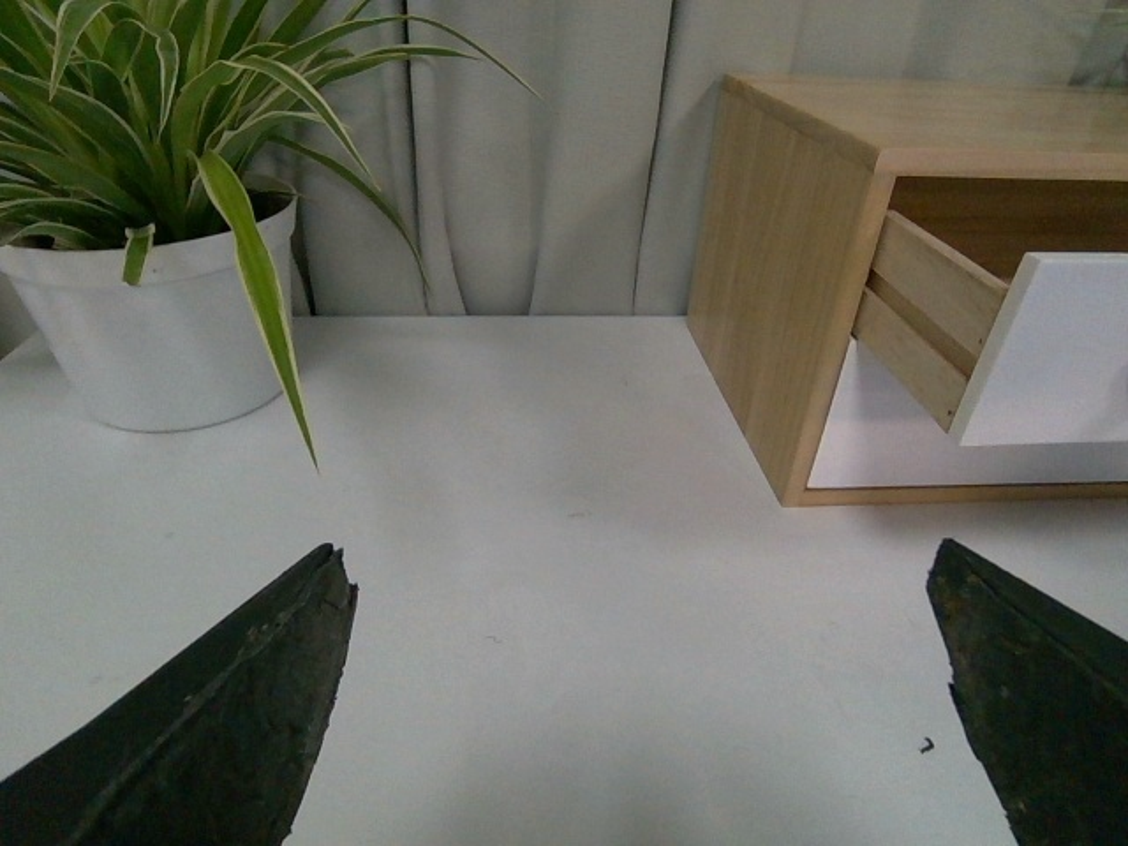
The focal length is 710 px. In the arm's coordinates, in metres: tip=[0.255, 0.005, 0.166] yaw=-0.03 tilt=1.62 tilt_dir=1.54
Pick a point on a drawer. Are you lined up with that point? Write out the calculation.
Drawer: pixel (1012, 351)
Where the gripper would land if lowered straight down: below the picture
Gap right in the picture ≈ 0.158 m
Gap up in the picture ≈ 0.164 m
Picture right, in the arm's axes = (cos(yaw), sin(yaw)) = (cos(-0.03), sin(-0.03)) = (1.000, -0.030)
Picture up, in the arm's axes = (-sin(yaw), cos(yaw)) = (0.030, 1.000)
Move = gap right × picture right + gap up × picture up = 0.158 × (1.000, -0.030) + 0.164 × (0.030, 1.000) = (0.163, 0.159) m
New position = tip + move = (0.255, 0.005) + (0.163, 0.159) = (0.418, 0.164) m
Distance to move = √(0.163² + 0.159²) = 0.228 m
Lined up (within 0.02 m)? 0.228 ≥ 0.02, so no
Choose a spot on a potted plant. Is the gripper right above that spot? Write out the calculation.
Potted plant: pixel (143, 106)
Where the gripper would land if lowered straight down: below the picture
Gap right in the picture ≈ -0.216 m
Gap up in the picture ≈ 0.293 m
Picture right, in the arm's axes = (cos(yaw), sin(yaw)) = (cos(-0.03), sin(-0.03)) = (1.000, -0.030)
Picture up, in the arm's axes = (-sin(yaw), cos(yaw)) = (0.030, 1.000)
Move = gap right × picture right + gap up × picture up = -0.216 × (1.000, -0.030) + 0.293 × (0.030, 1.000) = (-0.207, 0.299) m
New position = tip + move = (0.255, 0.005) + (-0.207, 0.299) = (0.048, 0.304) m
Distance to move = √((-0.207)² + 0.299²) = 0.364 m
Lined up (within 0.02 m)? 0.364 ≥ 0.02, so no
